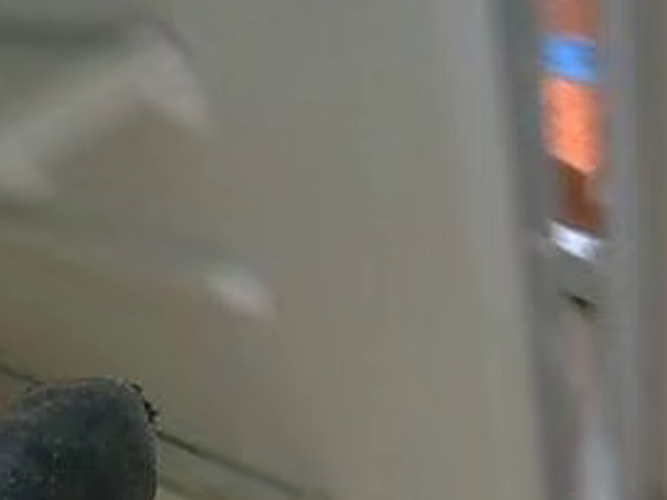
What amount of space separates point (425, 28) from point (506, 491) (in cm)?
14.1

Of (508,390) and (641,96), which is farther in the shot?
(508,390)

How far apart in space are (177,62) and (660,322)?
0.128 metres

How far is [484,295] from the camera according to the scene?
24.2 cm

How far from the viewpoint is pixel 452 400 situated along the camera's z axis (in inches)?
10.66

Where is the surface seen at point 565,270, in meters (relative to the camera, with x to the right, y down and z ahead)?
(0.053, 0.005, 0.227)

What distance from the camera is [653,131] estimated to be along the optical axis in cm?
19.4

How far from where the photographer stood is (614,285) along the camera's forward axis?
221 millimetres

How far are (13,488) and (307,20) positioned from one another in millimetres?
163

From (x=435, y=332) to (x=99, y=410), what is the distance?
0.568 ft

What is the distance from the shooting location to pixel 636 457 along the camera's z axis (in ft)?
0.815

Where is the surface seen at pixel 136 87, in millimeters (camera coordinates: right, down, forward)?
(-49, -40, 260)

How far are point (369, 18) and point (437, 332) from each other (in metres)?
0.084

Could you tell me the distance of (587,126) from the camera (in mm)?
202

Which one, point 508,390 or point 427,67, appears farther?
point 508,390

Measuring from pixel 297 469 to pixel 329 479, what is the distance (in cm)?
1.2

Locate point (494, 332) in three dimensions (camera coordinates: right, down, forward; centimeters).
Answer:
(4.0, 2.1, 24.8)

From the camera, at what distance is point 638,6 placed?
18.1cm

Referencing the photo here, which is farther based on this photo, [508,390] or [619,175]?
[508,390]

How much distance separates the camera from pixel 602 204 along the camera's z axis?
21.0cm

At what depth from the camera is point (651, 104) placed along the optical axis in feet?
0.626
